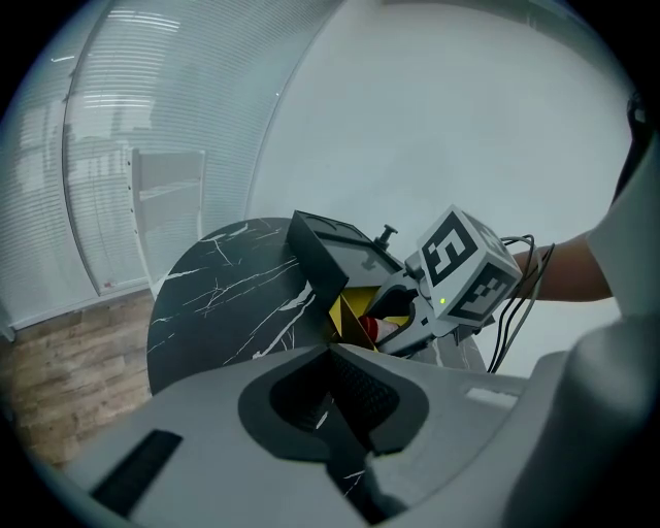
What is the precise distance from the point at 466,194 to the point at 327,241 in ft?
2.183

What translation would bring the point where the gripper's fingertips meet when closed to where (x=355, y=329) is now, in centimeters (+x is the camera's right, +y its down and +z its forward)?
(2.7, 3.5, 9.2)

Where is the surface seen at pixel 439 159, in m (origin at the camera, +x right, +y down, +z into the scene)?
(0.493, -0.473, 0.531)

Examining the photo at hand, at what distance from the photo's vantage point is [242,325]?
0.174 metres

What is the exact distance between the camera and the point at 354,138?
71.6 cm

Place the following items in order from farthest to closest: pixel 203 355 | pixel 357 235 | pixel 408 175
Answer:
pixel 408 175
pixel 357 235
pixel 203 355

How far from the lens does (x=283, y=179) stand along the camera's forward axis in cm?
99.9

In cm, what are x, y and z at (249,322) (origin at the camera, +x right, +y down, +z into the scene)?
(-10.4, 7.5, 18.1)

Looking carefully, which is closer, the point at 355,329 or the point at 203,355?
the point at 203,355

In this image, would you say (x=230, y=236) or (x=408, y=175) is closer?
(x=230, y=236)

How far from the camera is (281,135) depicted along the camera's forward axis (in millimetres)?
825

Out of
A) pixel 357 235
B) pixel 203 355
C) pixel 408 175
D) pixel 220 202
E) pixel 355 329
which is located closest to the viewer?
pixel 203 355

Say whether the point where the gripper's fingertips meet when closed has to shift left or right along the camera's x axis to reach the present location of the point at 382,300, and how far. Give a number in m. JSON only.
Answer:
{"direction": "right", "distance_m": 0.071}

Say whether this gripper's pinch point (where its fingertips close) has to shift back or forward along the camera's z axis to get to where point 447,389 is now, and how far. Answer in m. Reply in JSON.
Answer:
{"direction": "back", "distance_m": 0.070}

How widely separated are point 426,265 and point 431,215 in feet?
2.092

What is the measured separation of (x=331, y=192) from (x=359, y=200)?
0.184 metres

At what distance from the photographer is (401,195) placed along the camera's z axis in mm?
664

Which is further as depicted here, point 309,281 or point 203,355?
point 309,281

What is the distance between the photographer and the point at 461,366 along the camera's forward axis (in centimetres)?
25.5

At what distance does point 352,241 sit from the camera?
1.266 ft

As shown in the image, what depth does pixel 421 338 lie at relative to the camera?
0.464ft

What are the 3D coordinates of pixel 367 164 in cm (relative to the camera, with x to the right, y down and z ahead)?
(19.7, -52.2, 71.5)

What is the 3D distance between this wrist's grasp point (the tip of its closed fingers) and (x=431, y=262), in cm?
10.6

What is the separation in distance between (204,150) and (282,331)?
0.988 metres

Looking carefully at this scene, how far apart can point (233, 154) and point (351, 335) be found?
3.526 ft

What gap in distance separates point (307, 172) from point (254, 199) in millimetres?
434

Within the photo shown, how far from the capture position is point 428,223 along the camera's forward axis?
62.3cm
